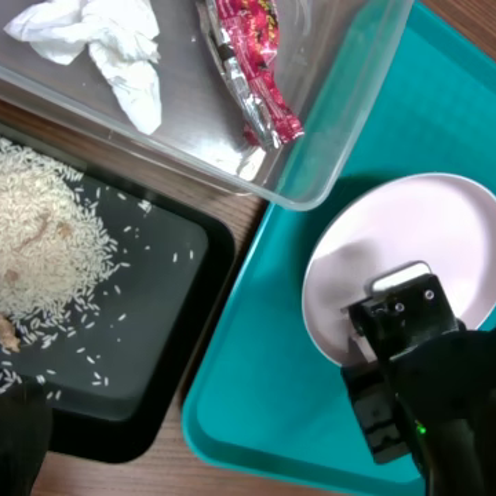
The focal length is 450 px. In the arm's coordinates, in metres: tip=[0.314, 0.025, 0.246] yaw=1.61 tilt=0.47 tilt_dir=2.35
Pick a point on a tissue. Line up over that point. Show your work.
Tissue: pixel (112, 26)
Spot straight below the gripper: (143, 248)
Gap right in the picture ≈ -0.020 m
Gap up in the picture ≈ 0.135 m
Picture right, in the arm's axes = (cos(yaw), sin(yaw)) = (cos(1.61), sin(1.61)) = (-0.039, 0.999)
Picture up, in the arm's axes = (-sin(yaw), cos(yaw)) = (-0.999, -0.039)
Move = gap right × picture right + gap up × picture up = -0.020 × (-0.039, 0.999) + 0.135 × (-0.999, -0.039) = (-0.134, -0.025) m
Target = tip + move = (0.314, 0.025) + (-0.134, -0.025) = (0.180, 0.000) m
Length of the move = √((-0.134)² + (-0.025)²) = 0.136 m
Already lined up (within 0.02 m)? 0.136 ≥ 0.02, so no
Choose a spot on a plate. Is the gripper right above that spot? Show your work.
Plate: pixel (430, 219)
Spot straight below the gripper: (143, 248)
Gap right in the picture ≈ 0.239 m
Gap up in the picture ≈ 0.019 m
Picture right, in the arm's axes = (cos(yaw), sin(yaw)) = (cos(1.61), sin(1.61)) = (-0.039, 0.999)
Picture up, in the arm's axes = (-sin(yaw), cos(yaw)) = (-0.999, -0.039)
Move = gap right × picture right + gap up × picture up = 0.239 × (-0.039, 0.999) + 0.019 × (-0.999, -0.039) = (-0.028, 0.238) m
Target = tip + move = (0.314, 0.025) + (-0.028, 0.238) = (0.286, 0.263) m
Length of the move = √((-0.028)² + 0.238²) = 0.240 m
Lined up (within 0.02 m)? 0.240 ≥ 0.02, so no
